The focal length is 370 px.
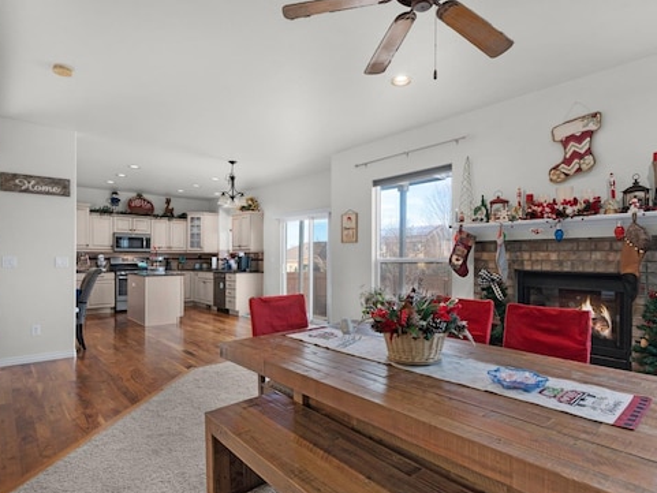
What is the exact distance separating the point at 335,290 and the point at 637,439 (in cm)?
450

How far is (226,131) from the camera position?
456cm

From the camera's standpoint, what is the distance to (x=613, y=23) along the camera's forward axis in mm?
2331

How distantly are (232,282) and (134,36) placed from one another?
5.66 metres

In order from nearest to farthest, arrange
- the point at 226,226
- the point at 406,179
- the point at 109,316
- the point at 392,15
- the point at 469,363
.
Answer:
the point at 469,363 → the point at 392,15 → the point at 406,179 → the point at 109,316 → the point at 226,226

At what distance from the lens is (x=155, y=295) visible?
666cm

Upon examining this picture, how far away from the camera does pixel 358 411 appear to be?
1336 millimetres

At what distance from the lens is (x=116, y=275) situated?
8.13 metres

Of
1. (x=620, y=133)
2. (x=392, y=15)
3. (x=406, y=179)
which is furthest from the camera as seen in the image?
(x=406, y=179)

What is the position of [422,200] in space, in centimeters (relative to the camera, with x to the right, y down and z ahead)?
(114, -55, 442)

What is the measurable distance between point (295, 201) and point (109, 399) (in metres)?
4.62

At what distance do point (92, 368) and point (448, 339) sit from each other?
153 inches

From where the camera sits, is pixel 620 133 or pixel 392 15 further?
pixel 620 133

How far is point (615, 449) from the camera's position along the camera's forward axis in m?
0.90

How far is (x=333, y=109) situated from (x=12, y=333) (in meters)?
4.26

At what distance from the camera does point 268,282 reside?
774cm

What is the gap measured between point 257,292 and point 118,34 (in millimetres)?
5763

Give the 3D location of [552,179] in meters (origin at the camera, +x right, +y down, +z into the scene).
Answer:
(1.97, -0.58, 3.17)

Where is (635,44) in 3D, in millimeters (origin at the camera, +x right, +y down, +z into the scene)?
(2177, -1425, 2545)

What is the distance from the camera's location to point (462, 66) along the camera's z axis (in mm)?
2900

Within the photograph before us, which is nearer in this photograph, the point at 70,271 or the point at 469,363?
the point at 469,363

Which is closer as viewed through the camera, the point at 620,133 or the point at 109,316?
the point at 620,133

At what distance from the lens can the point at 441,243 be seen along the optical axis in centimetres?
417
